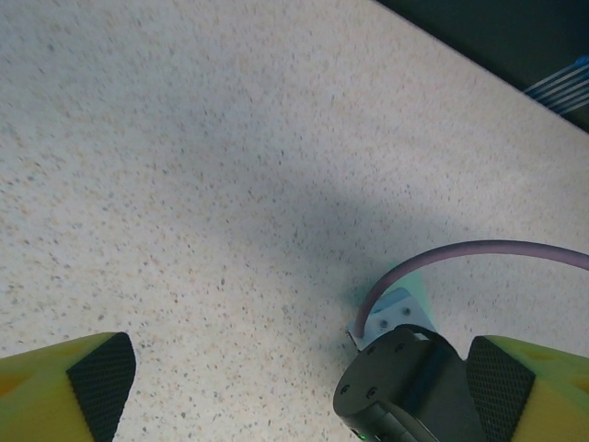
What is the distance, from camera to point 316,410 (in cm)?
32.2

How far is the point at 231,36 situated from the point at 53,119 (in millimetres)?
188

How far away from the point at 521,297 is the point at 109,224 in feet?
1.711

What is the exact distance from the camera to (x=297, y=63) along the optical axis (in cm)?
39.9

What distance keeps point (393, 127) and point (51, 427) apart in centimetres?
44.6

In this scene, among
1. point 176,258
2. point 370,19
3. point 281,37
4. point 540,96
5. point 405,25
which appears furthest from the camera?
point 540,96

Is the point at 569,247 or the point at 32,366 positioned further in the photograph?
the point at 569,247

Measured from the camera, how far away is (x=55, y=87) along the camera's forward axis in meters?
0.279

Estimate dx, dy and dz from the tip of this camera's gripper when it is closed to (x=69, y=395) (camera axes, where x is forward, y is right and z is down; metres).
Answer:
(-0.024, -0.045, 0.000)

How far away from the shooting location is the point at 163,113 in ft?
1.035

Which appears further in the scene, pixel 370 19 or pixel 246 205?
pixel 370 19

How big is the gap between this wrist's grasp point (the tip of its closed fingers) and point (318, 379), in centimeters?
26.3

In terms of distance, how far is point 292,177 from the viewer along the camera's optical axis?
363 mm

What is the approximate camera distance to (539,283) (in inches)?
20.65

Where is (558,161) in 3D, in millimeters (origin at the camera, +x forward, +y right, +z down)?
(630, 469, -105)

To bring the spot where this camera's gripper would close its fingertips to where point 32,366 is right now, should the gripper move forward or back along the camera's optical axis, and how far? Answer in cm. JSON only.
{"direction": "back", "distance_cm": 2.2}

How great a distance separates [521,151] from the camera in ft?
1.896

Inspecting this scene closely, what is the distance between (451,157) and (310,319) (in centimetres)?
30.9

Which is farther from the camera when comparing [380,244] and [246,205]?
[380,244]

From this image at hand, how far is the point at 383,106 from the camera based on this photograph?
448mm

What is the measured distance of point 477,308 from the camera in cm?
45.0

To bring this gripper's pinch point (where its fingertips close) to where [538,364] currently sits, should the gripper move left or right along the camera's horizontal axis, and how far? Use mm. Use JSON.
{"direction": "right", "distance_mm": 48}

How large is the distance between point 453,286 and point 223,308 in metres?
0.289

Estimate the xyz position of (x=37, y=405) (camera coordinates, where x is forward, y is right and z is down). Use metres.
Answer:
(0.061, -0.044, 0.032)

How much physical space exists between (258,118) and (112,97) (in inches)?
5.17

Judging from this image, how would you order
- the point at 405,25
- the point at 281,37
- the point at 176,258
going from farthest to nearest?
the point at 405,25 > the point at 281,37 > the point at 176,258

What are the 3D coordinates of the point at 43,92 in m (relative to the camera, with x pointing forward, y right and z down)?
(0.275, -0.194, -0.099)
